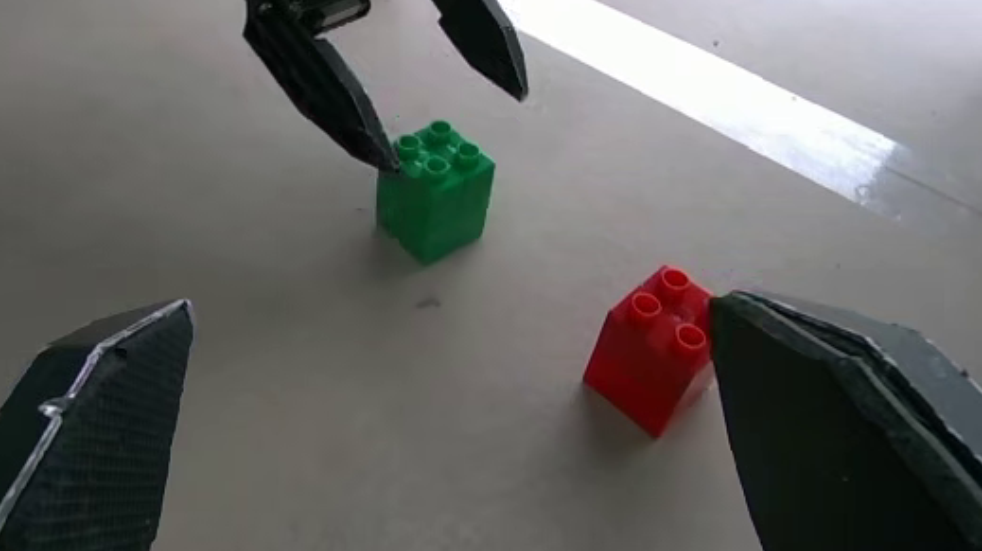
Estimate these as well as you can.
The red cube is approximately 3.5 centimetres in width.
